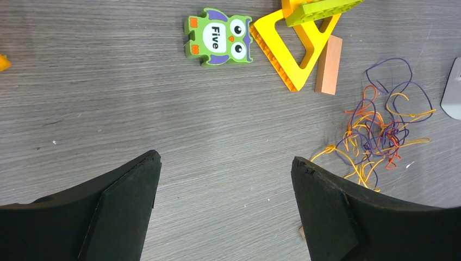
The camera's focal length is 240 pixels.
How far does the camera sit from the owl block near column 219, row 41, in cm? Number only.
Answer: 23.6
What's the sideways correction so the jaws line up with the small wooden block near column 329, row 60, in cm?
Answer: right: 13.3
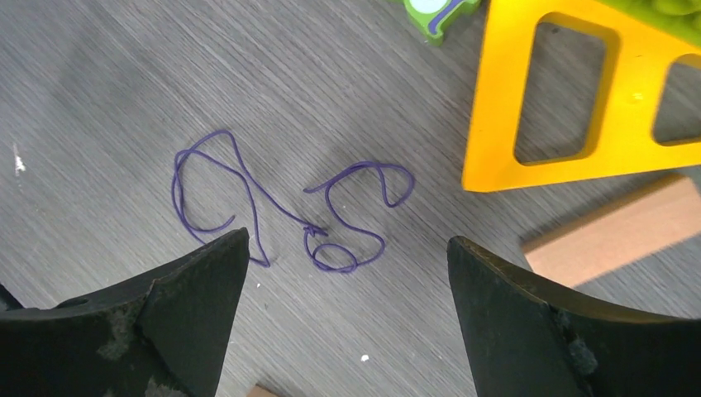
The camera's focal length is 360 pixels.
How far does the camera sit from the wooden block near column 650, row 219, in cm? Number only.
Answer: 15.9
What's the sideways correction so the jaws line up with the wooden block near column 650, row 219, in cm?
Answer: right: 13.8
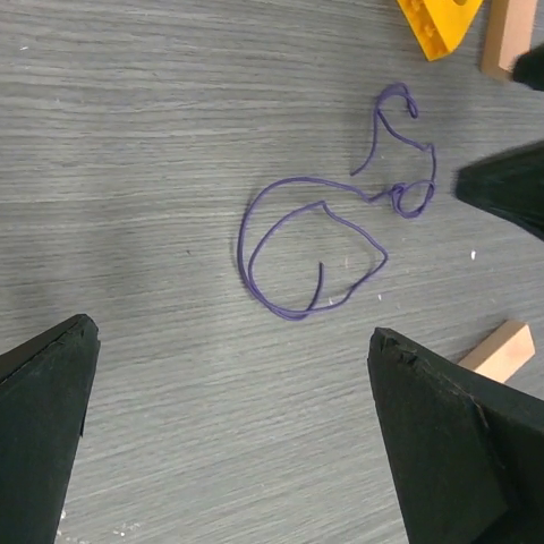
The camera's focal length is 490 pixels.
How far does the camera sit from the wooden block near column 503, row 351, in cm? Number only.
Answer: 31.3
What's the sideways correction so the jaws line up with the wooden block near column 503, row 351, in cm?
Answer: right: 17.2
